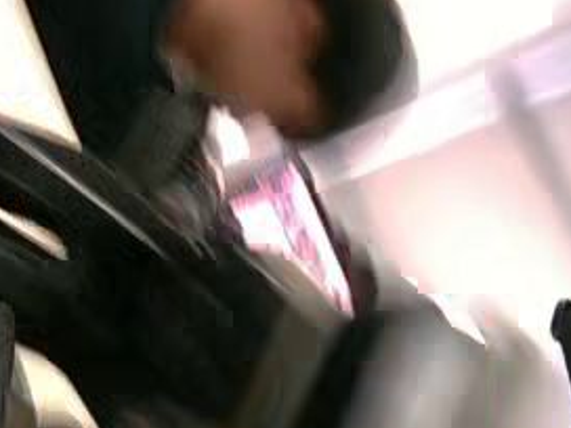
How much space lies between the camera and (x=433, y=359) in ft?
0.482

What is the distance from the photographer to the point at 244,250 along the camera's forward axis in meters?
0.165

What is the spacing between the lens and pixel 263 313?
158mm

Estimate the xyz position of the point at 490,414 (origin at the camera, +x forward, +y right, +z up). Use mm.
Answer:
(152, 37, -37)

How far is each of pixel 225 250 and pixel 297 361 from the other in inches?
1.06

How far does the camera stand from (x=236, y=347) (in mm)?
159

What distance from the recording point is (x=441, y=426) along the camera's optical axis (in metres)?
0.148

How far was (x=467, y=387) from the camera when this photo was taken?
0.149m

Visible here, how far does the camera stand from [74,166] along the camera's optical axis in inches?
6.33

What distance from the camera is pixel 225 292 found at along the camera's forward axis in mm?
161

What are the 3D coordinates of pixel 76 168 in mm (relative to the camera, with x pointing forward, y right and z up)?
(161, -41, 9)

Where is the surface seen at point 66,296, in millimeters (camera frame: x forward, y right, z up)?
(162, -44, -16)

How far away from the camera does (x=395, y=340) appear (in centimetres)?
14.8
